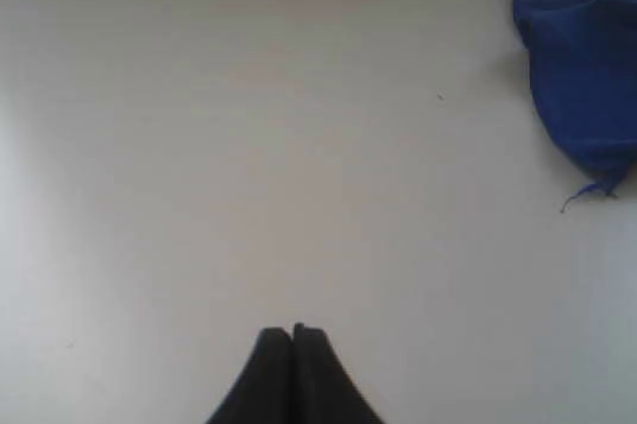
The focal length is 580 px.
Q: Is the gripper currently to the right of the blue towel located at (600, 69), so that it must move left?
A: nope
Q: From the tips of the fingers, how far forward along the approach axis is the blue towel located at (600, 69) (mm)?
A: The approach-axis offset between the TCP and the blue towel located at (600, 69) is 270mm.
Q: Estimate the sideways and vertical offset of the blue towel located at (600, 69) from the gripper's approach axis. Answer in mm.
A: Aligning the claw with the blue towel located at (600, 69) in gripper coordinates takes 193mm to the right and 28mm up.
